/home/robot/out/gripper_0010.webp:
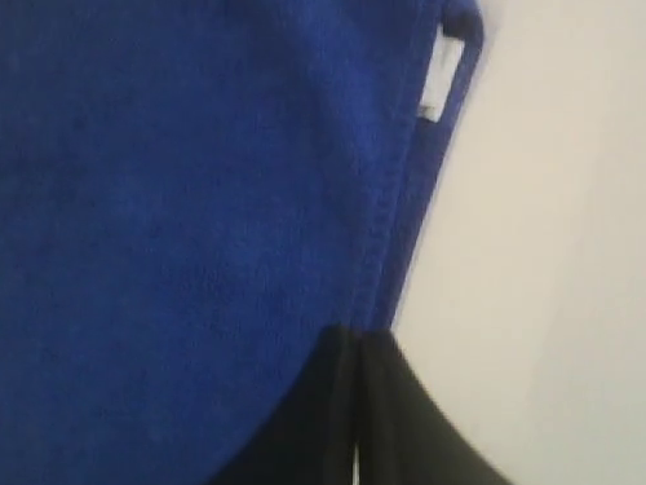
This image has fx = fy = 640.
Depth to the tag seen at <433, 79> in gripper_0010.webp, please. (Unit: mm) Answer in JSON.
{"estimate_mm": 187}

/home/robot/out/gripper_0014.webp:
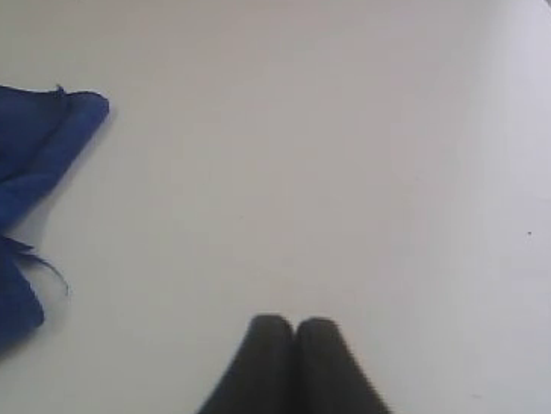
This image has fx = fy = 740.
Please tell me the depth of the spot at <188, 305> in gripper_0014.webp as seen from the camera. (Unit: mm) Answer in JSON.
{"estimate_mm": 354}

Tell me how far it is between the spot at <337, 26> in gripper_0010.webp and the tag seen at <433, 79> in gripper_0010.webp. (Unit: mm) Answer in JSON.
{"estimate_mm": 34}

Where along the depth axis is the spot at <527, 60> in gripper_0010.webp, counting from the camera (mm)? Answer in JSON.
{"estimate_mm": 186}

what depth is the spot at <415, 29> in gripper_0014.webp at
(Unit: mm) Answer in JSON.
{"estimate_mm": 604}

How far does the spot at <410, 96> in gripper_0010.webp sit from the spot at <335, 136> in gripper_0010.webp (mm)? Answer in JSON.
{"estimate_mm": 25}

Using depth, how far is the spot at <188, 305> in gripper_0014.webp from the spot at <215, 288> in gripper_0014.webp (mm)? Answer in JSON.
{"estimate_mm": 16}

